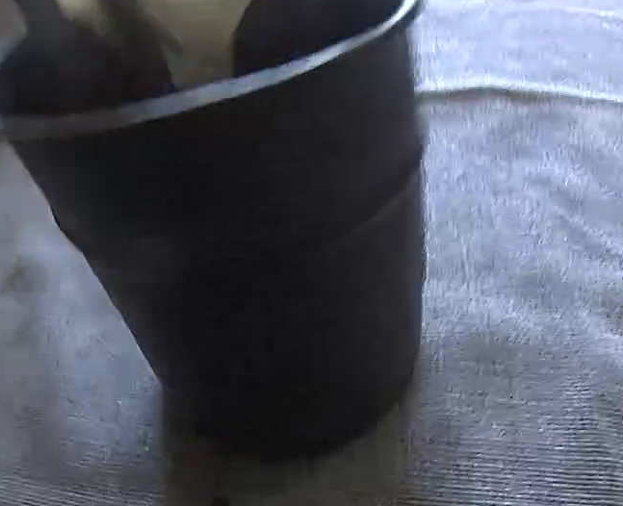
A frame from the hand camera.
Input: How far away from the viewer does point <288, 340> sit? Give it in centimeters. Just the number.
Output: 11.2
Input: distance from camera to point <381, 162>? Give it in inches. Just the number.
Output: 3.8
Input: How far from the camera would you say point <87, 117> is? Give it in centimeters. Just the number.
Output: 7.5
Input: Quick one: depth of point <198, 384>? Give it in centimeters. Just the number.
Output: 12.6
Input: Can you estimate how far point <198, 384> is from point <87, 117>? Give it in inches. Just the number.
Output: 2.8
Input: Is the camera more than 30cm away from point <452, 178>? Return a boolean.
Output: false
